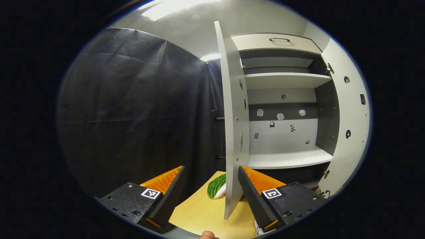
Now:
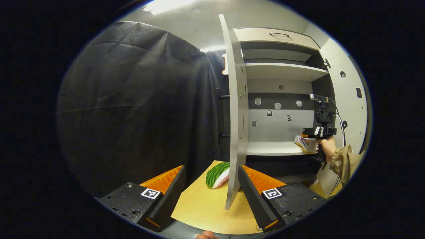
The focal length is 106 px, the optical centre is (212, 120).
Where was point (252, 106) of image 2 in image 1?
[254, 117]
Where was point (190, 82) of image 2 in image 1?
[191, 94]
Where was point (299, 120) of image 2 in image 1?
[303, 130]
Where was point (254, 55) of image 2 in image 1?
[254, 64]
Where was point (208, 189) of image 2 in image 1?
[210, 199]
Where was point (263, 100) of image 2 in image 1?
[265, 111]
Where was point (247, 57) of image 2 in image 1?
[247, 66]
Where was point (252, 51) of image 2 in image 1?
[252, 60]
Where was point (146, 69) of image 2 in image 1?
[145, 82]
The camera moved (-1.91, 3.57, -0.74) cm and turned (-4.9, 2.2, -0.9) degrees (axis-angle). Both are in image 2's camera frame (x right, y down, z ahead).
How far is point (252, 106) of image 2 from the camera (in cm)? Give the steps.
Same point in image 1: (254, 117)
Lens distortion: small
With the camera's turn undone = (254, 117) rotated by (4.9, -2.2, 0.9) degrees = (250, 109)
Disparity in y = 109 - 106 = 3 px, too small to triangulate
Depth ≈ 61.1 cm
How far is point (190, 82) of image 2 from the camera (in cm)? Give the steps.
Same point in image 1: (191, 94)
Lens distortion: too large to triangulate
Depth ≈ 78.4 cm
